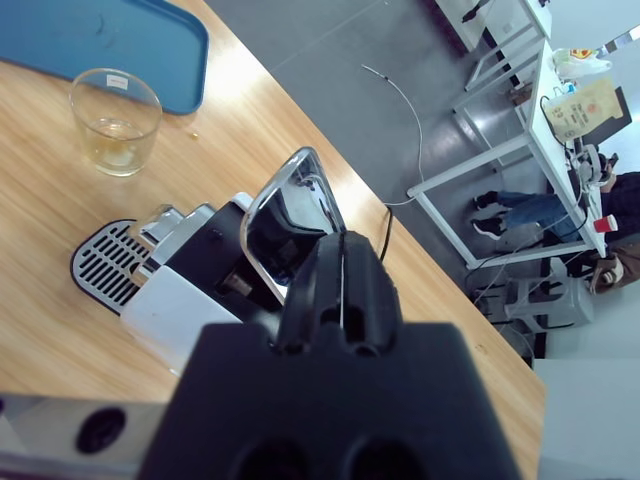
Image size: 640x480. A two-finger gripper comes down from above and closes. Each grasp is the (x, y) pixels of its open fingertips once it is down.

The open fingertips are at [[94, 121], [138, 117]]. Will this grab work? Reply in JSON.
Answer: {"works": false, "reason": "misses"}

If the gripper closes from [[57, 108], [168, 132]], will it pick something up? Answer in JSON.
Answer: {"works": true}

